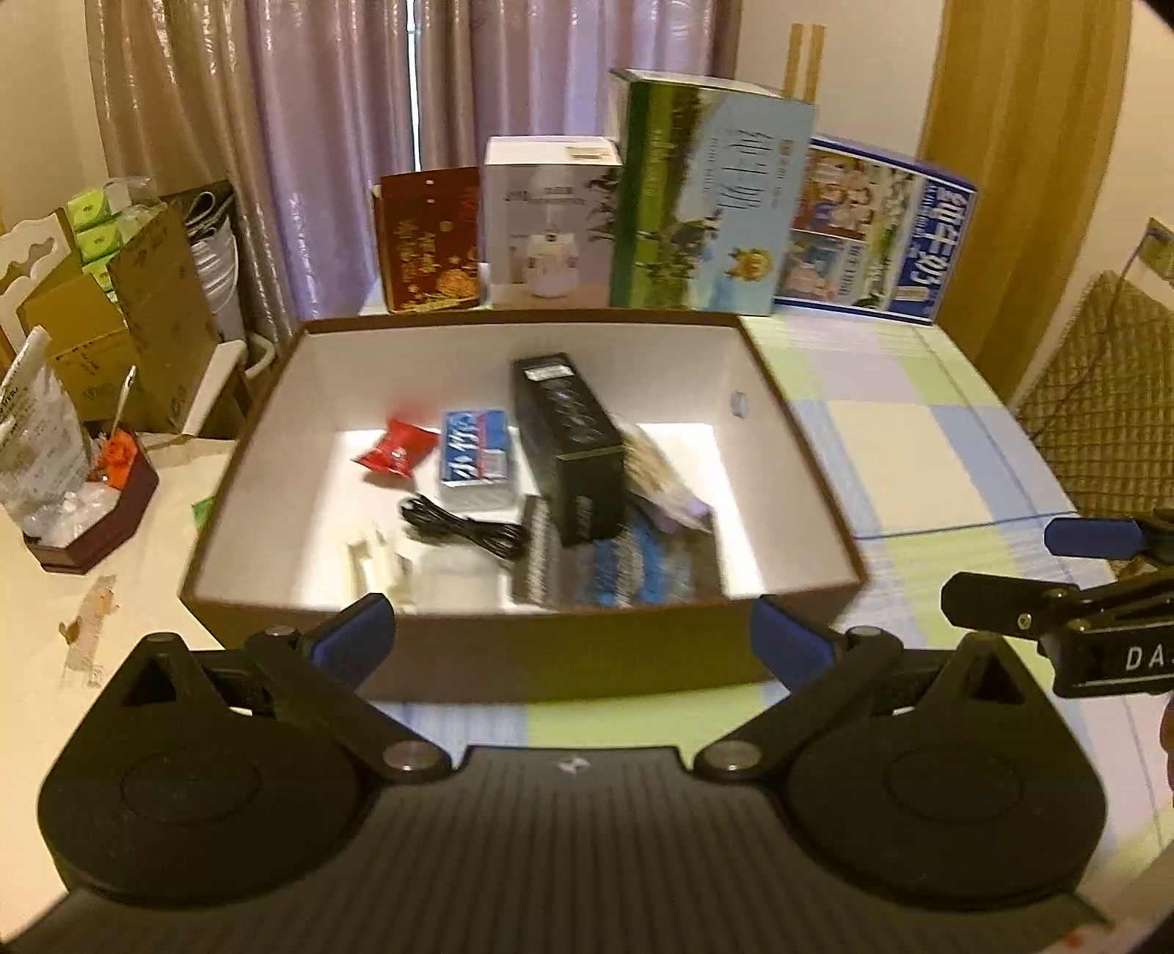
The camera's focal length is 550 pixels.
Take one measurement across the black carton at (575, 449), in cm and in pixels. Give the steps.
Physical span ≈ 14.4 cm
Endpoints: (542, 356), (607, 538)
Span in the image = √((607 − 542)² + (538 − 356)²) = 193 px
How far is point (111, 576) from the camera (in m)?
0.62
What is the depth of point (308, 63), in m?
1.00
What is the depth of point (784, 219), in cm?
53.9
